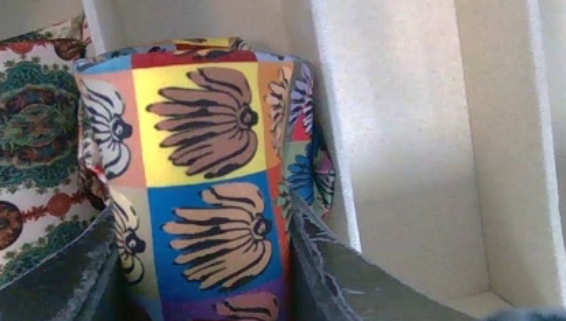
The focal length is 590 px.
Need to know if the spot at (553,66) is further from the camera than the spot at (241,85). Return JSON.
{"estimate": true}
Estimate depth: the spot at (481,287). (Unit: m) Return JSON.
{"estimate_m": 0.228}
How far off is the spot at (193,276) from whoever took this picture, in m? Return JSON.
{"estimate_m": 0.099}
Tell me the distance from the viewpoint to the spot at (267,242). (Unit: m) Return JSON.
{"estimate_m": 0.100}
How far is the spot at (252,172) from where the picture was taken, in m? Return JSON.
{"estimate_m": 0.103}
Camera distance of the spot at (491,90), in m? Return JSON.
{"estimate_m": 0.195}
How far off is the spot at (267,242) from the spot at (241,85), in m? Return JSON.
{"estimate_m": 0.027}
